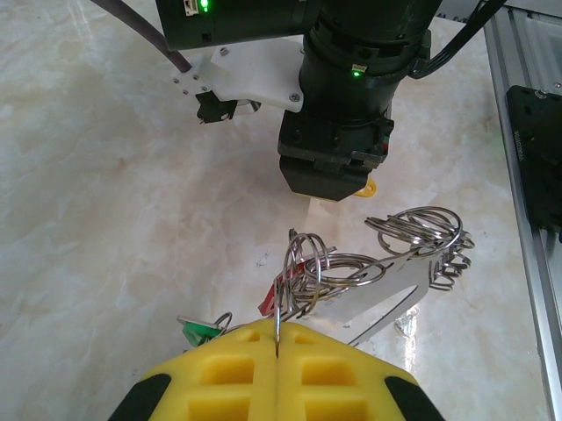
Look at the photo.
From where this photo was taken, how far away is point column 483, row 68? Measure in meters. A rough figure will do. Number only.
0.44

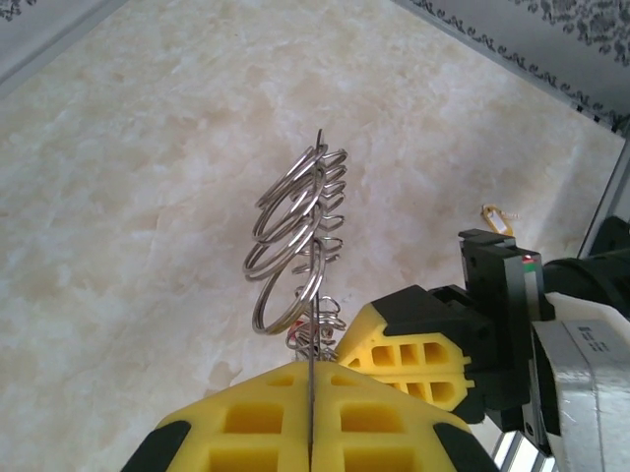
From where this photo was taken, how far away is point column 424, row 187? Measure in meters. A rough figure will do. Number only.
0.50

